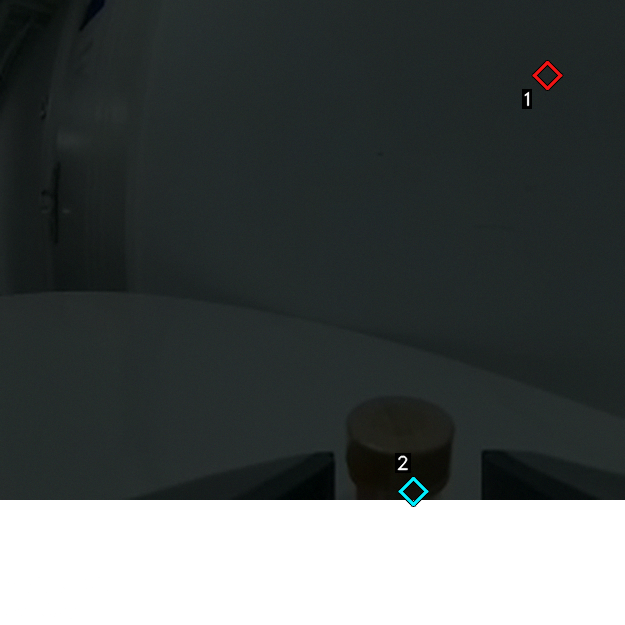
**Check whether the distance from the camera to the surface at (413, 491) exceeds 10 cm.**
no

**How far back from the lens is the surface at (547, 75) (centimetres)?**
31.7

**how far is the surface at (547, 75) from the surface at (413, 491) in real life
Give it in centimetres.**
43.0

